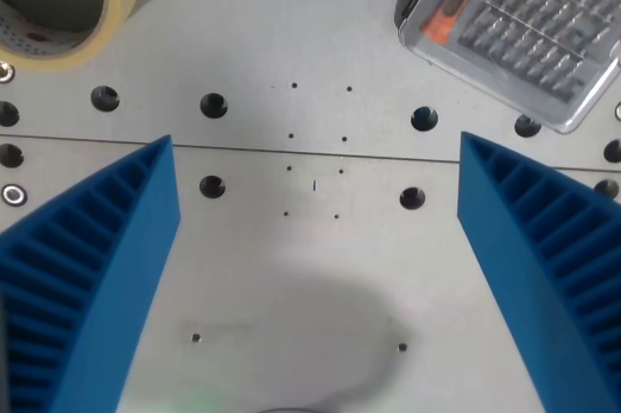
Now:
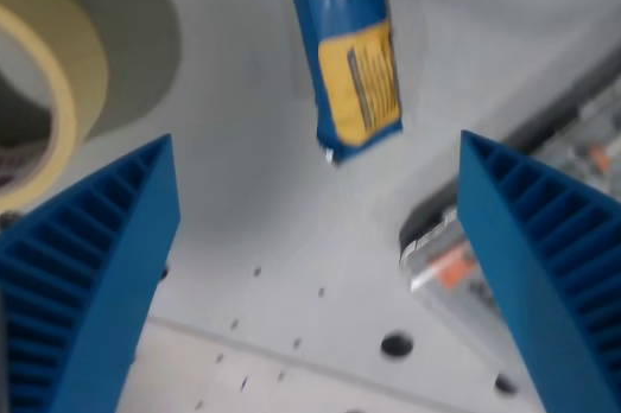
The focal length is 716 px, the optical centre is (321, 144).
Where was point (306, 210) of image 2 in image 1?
[316, 21]
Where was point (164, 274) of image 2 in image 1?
[223, 112]
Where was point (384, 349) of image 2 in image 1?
[416, 128]
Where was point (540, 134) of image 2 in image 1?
out of view
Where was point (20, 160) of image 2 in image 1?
[92, 32]
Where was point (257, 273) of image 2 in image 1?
[294, 86]
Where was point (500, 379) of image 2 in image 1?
[518, 126]
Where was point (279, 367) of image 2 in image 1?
[337, 164]
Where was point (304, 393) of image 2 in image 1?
[364, 182]
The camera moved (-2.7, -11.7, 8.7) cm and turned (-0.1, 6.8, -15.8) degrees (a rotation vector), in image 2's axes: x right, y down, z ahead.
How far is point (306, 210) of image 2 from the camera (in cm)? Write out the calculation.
Match in image 1: (316, 21)
Lens distortion: small
With the camera's turn undone = (316, 21) rotated by (0.1, -6.8, 15.8) degrees = (266, 11)
Shift in y = 11 - 210 = -199 px
Pixels from centre = 11 - 144 = -133 px
Depth = (focal length * move down - pixels from centre * move ahead) / shift = (716 * (-11.7) - (-133) * 8.7) / (-199) = (-8377.2 - (-1157.1)) / (-199) = -7220.1 / (-199) = 36.3 cm
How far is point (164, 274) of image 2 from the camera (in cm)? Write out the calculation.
Match in image 1: (223, 112)
Lens distortion: small
With the camera's turn undone = (223, 112) rotated by (0.1, -6.8, 15.8) degrees = (149, 72)
Shift in y = 72 - 274 = -202 px
Pixels from centre = 72 - 144 = -72 px
Depth = (focal length * move down - pixels from centre * move ahead) / shift = (716 * (-11.7) - (-72) * 8.7) / (-202) = (-8377.2 - (-626.4)) / (-202) = -7750.8 / (-202) = 38.4 cm
